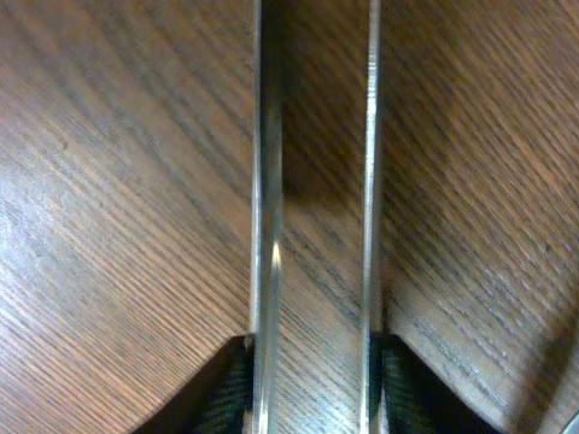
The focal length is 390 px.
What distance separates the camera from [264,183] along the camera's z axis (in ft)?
0.315

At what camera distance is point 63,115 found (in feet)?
0.328

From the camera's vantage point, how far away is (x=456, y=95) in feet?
0.276

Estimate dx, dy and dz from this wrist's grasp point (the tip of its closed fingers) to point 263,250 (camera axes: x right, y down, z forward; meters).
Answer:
(-0.013, -0.026, 0.005)

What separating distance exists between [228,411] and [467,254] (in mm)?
64

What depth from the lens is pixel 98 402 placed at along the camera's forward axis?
0.393ft

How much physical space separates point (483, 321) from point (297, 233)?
0.052 m

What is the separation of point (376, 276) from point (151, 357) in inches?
2.66

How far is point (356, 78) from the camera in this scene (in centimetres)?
8.7

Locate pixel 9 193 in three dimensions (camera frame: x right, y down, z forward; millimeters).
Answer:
(-73, -6, 108)

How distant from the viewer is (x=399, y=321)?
9.9 centimetres

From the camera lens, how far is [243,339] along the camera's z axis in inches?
3.61

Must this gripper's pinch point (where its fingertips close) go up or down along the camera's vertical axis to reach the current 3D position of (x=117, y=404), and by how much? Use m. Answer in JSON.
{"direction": "down", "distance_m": 0.022}

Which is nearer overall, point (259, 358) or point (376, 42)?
point (376, 42)

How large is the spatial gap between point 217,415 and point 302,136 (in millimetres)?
60

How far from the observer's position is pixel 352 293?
0.099m

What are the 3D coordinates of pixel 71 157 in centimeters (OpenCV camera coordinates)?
(-5.5, -1.5, 10.2)

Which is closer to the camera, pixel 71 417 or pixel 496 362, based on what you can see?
pixel 496 362

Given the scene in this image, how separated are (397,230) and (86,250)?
0.082 meters

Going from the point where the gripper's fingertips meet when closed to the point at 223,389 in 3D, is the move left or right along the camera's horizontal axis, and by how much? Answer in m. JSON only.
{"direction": "left", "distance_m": 0.018}

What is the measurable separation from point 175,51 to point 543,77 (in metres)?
0.082

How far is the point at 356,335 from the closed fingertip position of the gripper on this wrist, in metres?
0.013

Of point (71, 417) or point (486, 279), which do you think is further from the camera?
point (71, 417)

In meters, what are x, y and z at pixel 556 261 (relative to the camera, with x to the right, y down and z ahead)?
(0.064, 0.011, 0.089)

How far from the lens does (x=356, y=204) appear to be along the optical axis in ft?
0.307
